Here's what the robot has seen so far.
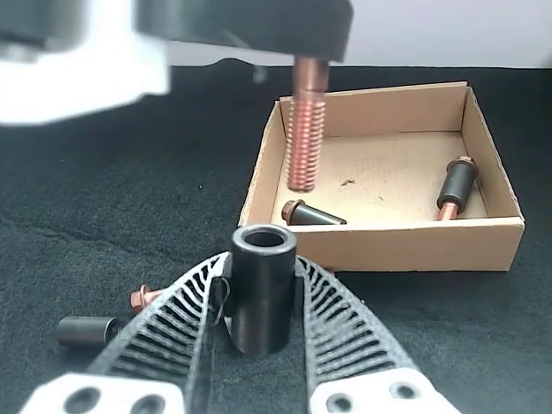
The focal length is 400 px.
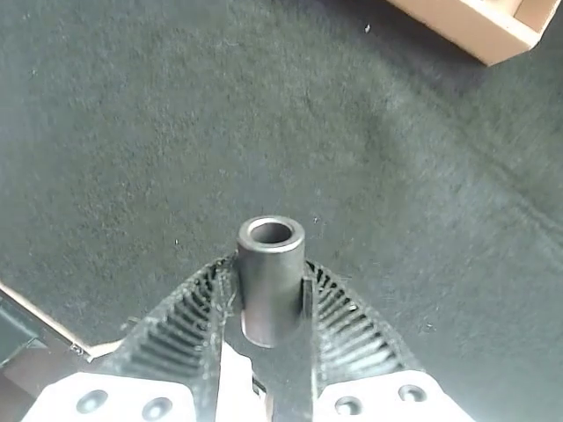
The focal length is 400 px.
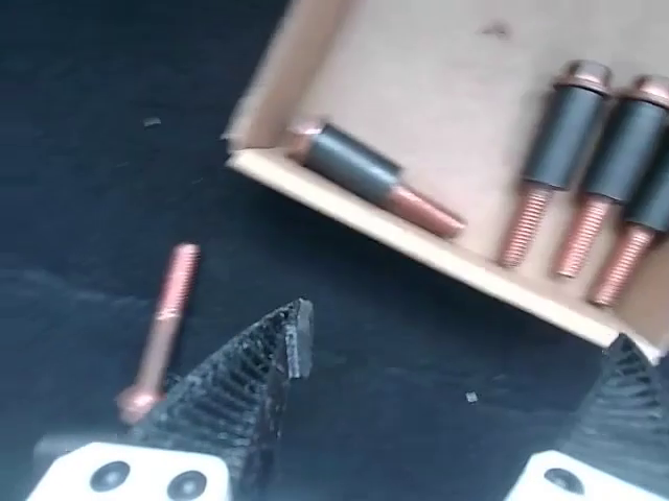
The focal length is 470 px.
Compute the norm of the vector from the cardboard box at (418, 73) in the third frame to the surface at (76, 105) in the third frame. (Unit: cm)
14.5 cm

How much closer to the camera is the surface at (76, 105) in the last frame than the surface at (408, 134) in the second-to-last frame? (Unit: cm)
5.9 cm

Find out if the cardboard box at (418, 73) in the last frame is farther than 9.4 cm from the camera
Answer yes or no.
Yes

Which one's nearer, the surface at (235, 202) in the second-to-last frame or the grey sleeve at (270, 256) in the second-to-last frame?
The grey sleeve at (270, 256) in the second-to-last frame

